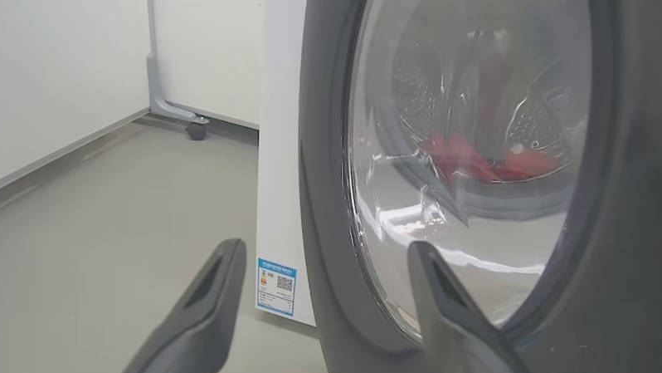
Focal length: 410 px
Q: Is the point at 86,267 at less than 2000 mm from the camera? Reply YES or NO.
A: YES
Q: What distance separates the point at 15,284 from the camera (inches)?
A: Around 25.8 in
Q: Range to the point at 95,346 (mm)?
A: Around 591 mm
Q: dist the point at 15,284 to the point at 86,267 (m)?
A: Around 0.105 m
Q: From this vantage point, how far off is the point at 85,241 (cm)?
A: Around 76.8 cm
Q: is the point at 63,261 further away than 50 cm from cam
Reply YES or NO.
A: YES
